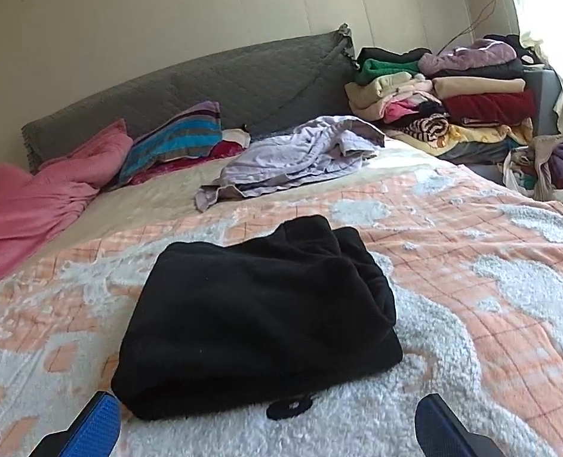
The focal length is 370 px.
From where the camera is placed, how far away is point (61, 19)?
1995 mm

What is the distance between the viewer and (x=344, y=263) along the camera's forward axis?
0.253m

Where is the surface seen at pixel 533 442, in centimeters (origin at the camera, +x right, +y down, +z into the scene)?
(13.8, 10.5, 13.7)

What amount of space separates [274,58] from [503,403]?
7.112 feet

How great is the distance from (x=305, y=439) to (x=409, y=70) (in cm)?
186.3

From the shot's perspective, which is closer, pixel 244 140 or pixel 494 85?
pixel 494 85

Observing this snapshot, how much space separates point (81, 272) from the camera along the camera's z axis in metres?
0.585

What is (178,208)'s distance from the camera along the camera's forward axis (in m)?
0.912

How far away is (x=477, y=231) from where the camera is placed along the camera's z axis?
0.418m

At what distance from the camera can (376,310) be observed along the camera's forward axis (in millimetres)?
211

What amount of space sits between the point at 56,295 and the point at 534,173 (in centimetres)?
159.7

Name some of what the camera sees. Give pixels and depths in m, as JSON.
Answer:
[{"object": "grey headboard", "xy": [181, 89], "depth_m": 2.046}, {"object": "crumpled lilac garment", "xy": [300, 155], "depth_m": 0.918}]

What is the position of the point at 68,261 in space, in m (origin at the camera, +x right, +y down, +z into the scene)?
(-0.413, 0.048, 0.628)

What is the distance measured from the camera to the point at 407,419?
182 millimetres

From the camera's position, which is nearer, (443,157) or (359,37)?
(443,157)

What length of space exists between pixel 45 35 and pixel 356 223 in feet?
9.068

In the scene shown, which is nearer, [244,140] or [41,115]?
[244,140]

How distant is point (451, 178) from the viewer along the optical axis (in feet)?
2.180
